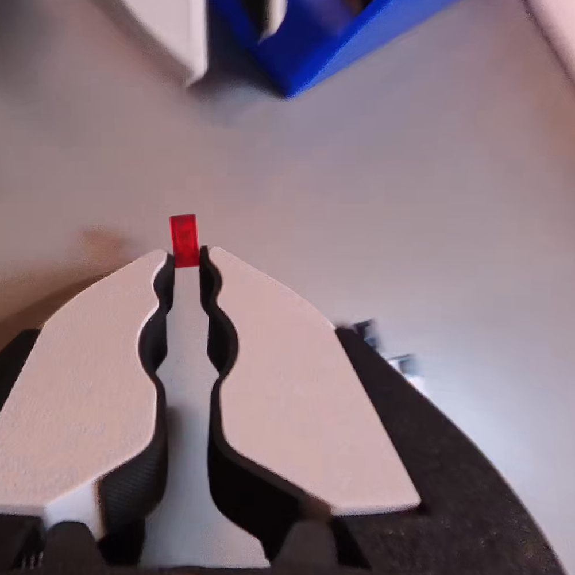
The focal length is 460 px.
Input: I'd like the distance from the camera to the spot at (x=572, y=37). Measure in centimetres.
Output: 32.8 cm
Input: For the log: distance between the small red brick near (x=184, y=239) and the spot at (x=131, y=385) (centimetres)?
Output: 6.6 cm
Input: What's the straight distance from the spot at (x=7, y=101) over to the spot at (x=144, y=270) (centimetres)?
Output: 9.6 cm
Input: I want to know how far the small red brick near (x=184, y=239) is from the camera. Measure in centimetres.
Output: 13.6 cm
